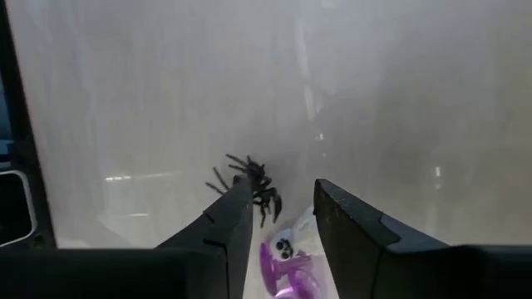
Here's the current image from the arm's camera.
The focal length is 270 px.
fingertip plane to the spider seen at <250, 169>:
0.02 metres
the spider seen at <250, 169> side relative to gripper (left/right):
Left
